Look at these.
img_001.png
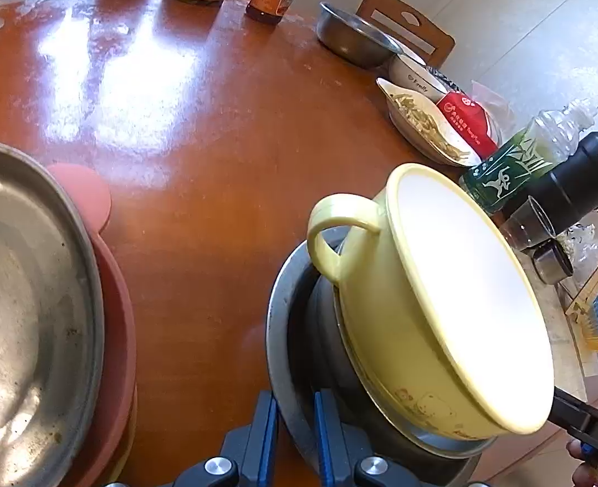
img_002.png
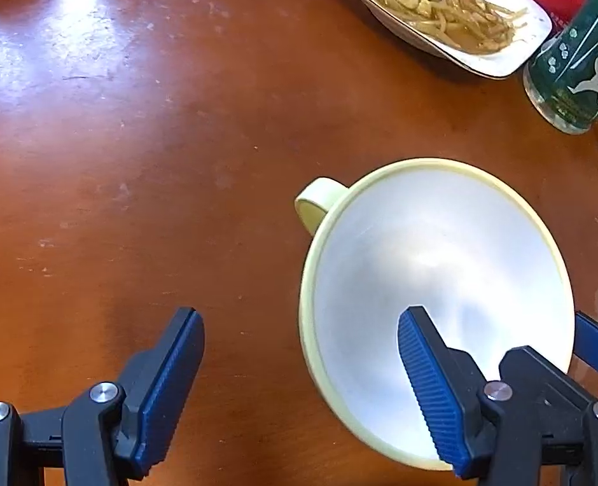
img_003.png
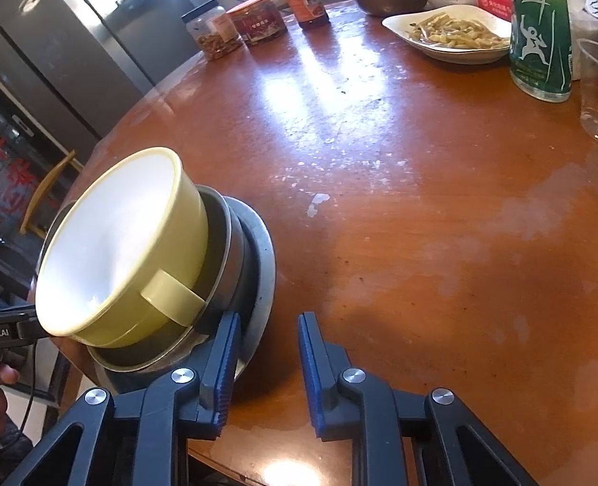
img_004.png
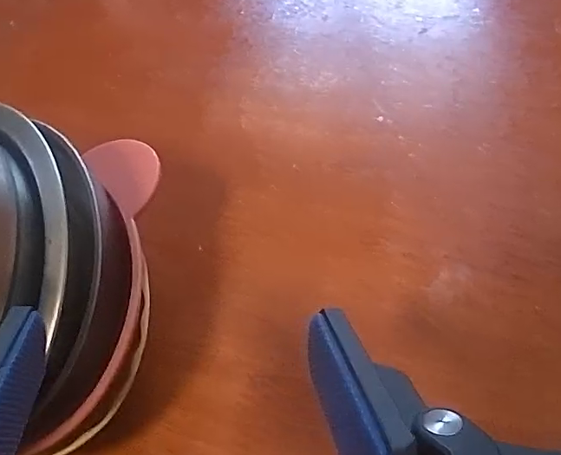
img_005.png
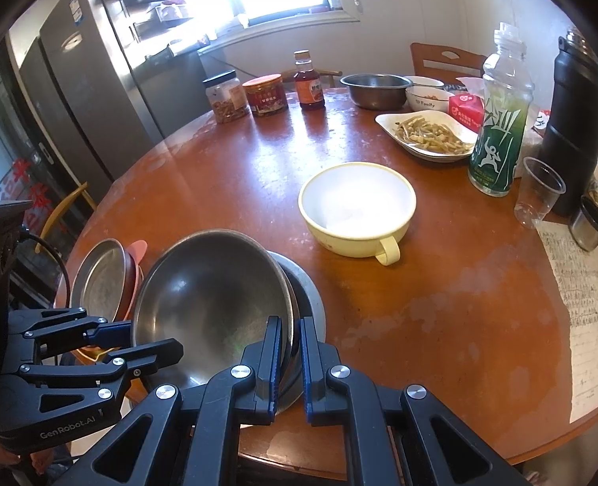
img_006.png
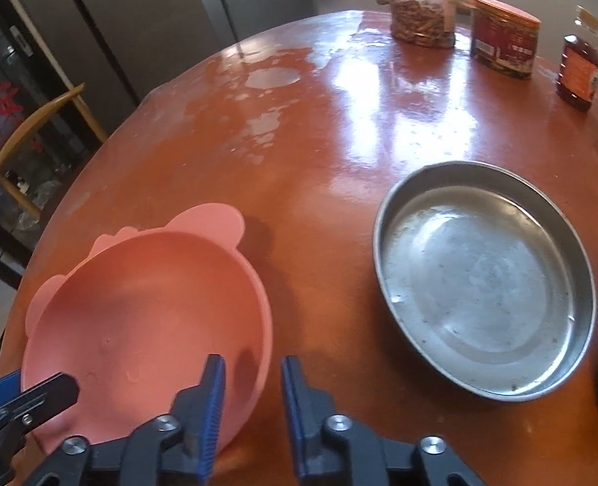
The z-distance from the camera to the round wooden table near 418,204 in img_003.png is 18 cm.
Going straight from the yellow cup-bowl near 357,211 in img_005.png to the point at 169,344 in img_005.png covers 23 cm.
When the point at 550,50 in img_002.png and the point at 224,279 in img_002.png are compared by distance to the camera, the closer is the point at 224,279 in img_002.png.
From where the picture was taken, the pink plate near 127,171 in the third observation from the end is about 26 cm away.
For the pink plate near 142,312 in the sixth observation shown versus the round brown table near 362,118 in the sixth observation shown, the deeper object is the round brown table.
